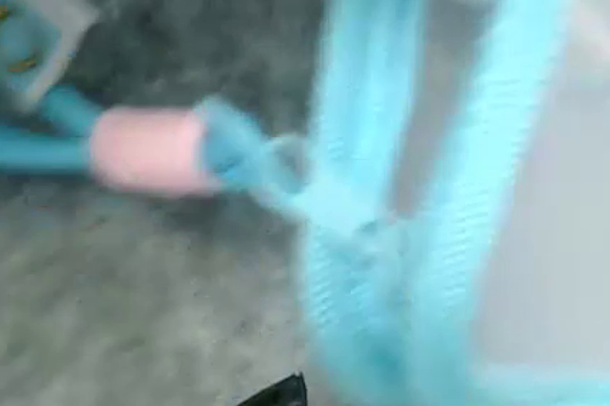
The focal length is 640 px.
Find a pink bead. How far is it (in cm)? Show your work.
Pixel: (148, 149)
Opposite edges: (90, 150), (199, 153)
Span in pixels = sqrt((199 - 90)**2 + (153 - 150)**2) = 109 px
Physical span ~ 2.6 cm
Distance from the camera = focal length * physical span / span in pixels = 640 * 2.6 / 109 = 15.3 cm
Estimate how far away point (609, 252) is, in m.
0.217
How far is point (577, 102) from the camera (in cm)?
21.1
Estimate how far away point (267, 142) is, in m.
0.167
